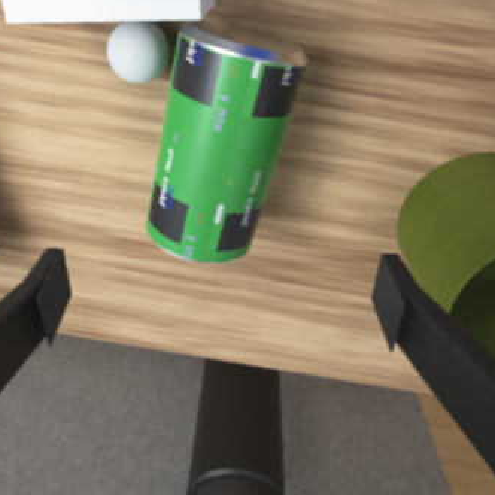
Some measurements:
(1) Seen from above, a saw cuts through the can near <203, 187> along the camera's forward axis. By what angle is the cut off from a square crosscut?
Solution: 76 degrees
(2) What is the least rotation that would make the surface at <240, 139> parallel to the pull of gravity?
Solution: 74 degrees
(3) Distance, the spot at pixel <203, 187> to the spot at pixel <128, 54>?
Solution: 7.9 cm
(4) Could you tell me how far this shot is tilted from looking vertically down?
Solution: 32 degrees
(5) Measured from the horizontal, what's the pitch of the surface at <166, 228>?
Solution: 34 degrees
